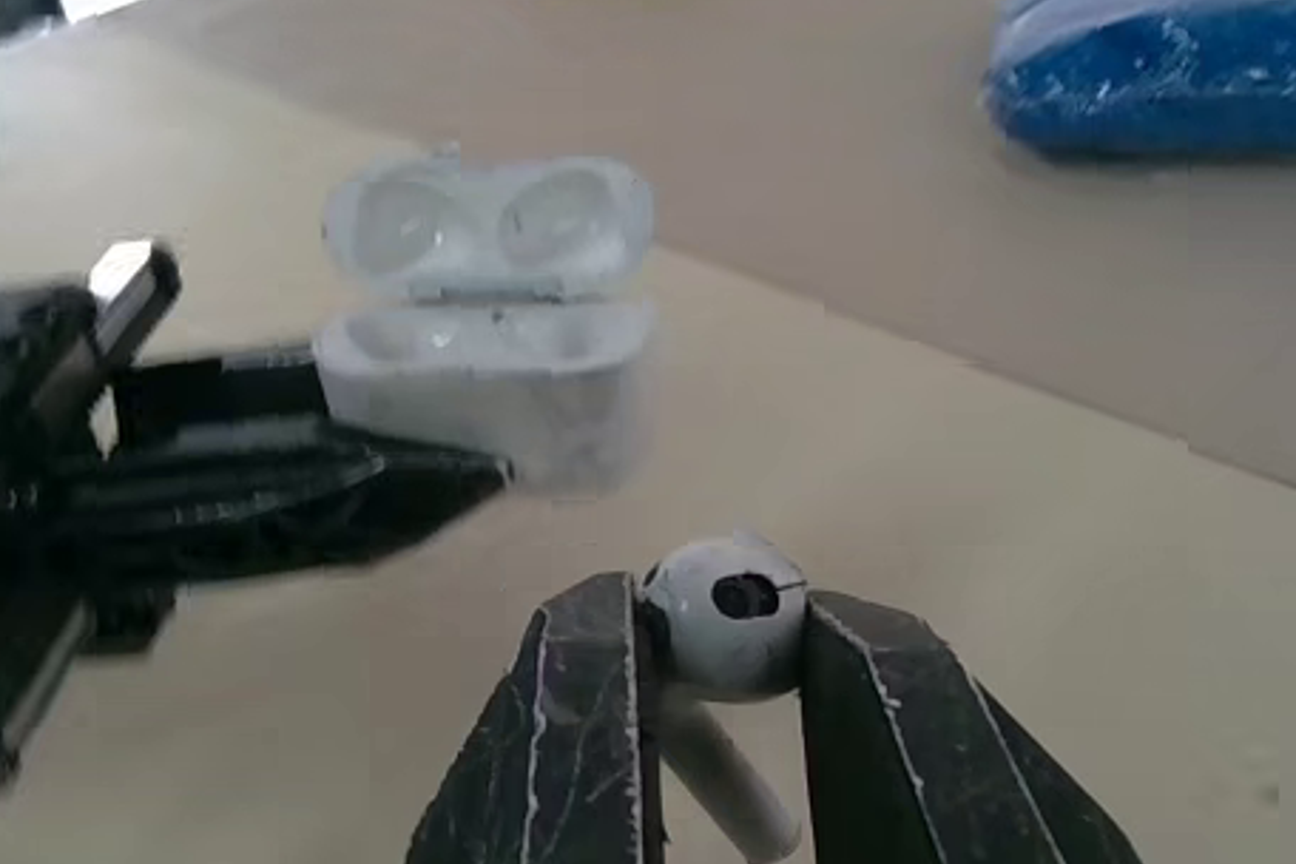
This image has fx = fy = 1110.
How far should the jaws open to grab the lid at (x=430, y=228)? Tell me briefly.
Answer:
20 millimetres
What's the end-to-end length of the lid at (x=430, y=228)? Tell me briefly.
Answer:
51 millimetres or so.
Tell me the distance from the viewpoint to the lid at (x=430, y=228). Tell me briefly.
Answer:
178 millimetres, roughly.
